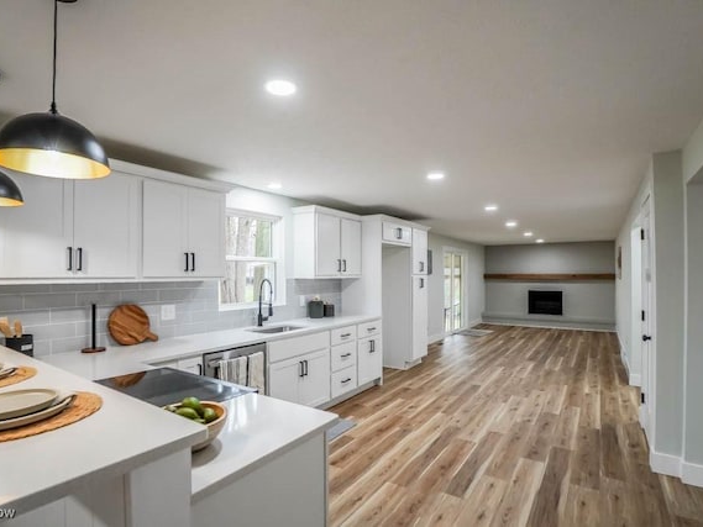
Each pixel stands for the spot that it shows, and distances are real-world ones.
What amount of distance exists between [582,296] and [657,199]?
28.6 feet

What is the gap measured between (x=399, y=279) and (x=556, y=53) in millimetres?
4481

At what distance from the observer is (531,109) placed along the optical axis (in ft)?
7.27

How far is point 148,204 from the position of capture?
9.62 ft

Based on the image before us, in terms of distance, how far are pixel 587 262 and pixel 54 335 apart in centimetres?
1135

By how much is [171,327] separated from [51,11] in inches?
99.2

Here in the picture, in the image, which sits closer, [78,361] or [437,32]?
[437,32]

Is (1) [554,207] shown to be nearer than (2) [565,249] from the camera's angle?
Yes

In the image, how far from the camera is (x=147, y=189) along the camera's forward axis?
292 centimetres

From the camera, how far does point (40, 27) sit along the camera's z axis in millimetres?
1452

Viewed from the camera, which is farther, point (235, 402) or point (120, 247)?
point (120, 247)

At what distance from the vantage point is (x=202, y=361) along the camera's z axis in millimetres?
2905

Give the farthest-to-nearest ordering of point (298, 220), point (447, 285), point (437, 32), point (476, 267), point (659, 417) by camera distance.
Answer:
point (476, 267) → point (447, 285) → point (298, 220) → point (659, 417) → point (437, 32)

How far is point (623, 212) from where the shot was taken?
5847 millimetres

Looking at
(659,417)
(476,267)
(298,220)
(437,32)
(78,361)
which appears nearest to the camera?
(437,32)

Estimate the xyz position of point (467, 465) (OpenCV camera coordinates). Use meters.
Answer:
(0.87, 1.52, 3.04)

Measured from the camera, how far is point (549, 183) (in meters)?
3.97

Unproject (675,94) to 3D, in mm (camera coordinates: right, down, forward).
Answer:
(1617, -846, 2046)

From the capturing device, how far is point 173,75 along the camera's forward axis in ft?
6.01

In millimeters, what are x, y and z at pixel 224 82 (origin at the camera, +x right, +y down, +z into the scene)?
(-603, -860, 1889)

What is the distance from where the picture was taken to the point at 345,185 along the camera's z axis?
13.3 feet

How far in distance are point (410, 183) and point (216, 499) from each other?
3.35 m

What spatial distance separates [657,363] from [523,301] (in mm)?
8877
